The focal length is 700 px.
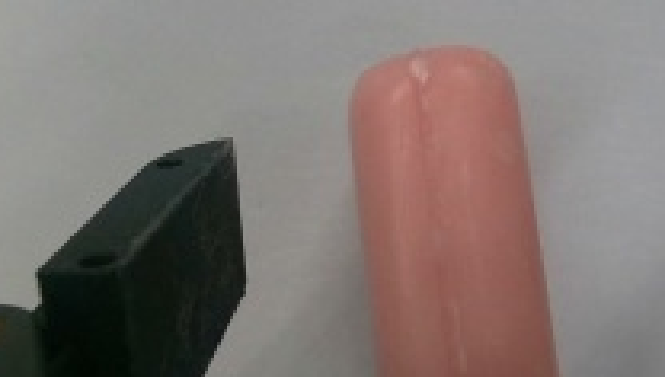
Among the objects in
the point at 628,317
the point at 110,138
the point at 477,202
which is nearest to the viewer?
the point at 477,202

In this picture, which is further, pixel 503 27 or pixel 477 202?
pixel 503 27

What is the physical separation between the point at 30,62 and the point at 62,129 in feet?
0.063

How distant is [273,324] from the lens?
162 millimetres

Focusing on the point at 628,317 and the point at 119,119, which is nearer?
the point at 628,317

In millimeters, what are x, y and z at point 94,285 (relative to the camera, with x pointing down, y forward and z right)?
(10, 75, -24)

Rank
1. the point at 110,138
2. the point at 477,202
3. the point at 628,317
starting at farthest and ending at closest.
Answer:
the point at 110,138 > the point at 628,317 > the point at 477,202

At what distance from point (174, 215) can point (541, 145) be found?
0.340 feet

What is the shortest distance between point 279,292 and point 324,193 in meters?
0.025

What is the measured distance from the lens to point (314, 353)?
0.525 ft

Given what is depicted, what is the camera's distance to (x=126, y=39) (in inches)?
7.09

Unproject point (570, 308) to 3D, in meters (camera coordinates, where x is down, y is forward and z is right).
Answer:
(0.028, 0.156, 0.056)

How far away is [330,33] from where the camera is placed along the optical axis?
0.574ft

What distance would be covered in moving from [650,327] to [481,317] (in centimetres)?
7.1

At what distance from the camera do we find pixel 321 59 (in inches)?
6.85

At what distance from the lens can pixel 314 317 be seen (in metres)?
0.162

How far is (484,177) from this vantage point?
0.359 feet

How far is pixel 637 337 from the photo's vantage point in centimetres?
15.3

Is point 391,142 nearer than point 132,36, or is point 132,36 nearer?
point 391,142

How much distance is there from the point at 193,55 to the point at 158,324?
0.107 m

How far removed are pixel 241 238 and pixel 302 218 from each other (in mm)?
51

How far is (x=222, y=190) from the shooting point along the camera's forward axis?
0.346ft

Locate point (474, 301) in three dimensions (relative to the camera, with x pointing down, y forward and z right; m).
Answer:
(0.018, 0.106, 0.022)
